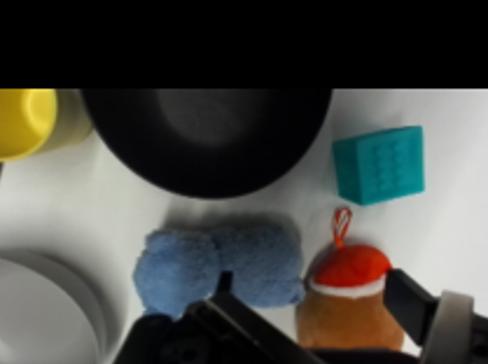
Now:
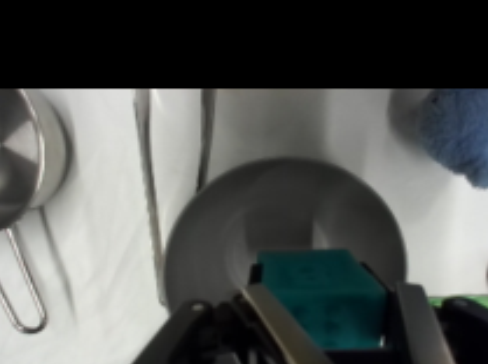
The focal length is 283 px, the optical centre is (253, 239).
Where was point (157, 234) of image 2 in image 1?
out of view
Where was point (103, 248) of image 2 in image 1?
out of view
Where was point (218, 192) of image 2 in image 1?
out of view
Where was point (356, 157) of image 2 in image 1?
[124, 256]
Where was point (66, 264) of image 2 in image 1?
out of view
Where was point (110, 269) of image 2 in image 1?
out of view
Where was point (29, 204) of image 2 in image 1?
out of view
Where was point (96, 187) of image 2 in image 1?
out of view
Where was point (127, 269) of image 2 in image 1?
out of view
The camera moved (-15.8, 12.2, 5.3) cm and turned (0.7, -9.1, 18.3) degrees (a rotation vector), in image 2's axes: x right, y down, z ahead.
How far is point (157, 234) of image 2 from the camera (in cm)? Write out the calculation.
In image 1: out of view, so can't triangulate
Depth ≈ 25.2 cm
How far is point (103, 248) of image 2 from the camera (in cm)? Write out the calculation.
In image 1: out of view, so can't triangulate
Depth ≈ 25.4 cm
